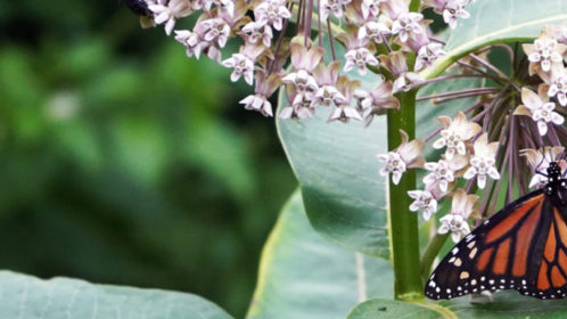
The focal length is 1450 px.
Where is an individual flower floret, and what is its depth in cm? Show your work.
Pixel: (401, 158)
Edges: (383, 176), (420, 140)
Size in pixels = sqrt((420 - 383)**2 + (176 - 140)**2) = 52 px
Physical size ~ 1.4 cm
Distance from the camera = focal length * physical size / size in pixels = 1450 * 1.4 / 52 = 39.0 cm
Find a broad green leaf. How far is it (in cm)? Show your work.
Pixel: (351, 170)
Edges: (314, 227), (435, 83)
Size in pixels = sqrt((435 - 314)**2 + (227 - 83)**2) = 188 px
Physical size ~ 6.0 cm
Distance from the camera = focal length * physical size / size in pixels = 1450 * 6.0 / 188 = 46.3 cm
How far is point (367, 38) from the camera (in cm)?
38.6
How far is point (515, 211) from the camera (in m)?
0.413
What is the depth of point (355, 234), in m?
0.454
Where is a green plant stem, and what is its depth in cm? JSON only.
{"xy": [400, 191], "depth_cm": 41.7}
